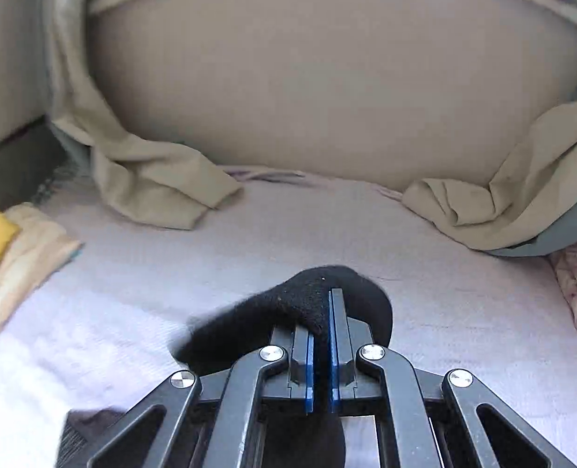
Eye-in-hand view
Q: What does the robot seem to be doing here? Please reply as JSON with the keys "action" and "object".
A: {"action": "picking up or moving", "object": "dark cloth item"}
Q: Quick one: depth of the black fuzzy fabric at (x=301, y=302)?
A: 10.4 cm
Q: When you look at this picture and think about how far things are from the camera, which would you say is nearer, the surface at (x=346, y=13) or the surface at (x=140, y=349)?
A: the surface at (x=140, y=349)
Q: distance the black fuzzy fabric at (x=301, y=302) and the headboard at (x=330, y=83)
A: 52.6 cm
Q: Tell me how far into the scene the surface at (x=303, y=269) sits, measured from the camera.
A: 45.6 cm
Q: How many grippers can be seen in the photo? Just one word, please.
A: One
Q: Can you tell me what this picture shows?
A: A black gripper is at a dark piece of cloth above a pale, bed-like surface, with beige fabric draped at the back on both sides.
